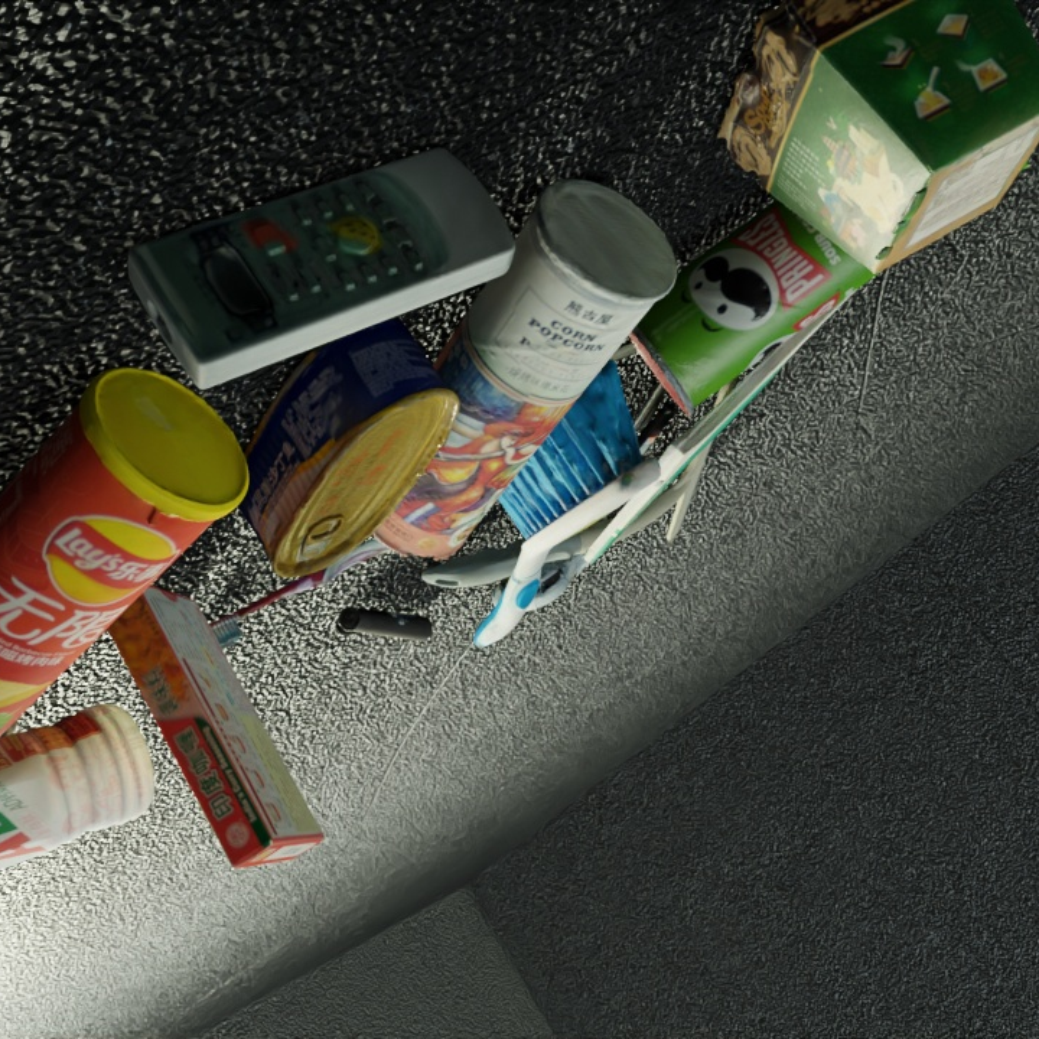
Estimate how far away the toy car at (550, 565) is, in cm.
109.5
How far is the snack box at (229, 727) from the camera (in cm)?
69.2
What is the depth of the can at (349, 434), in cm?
63.3
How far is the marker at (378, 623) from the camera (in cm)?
97.6
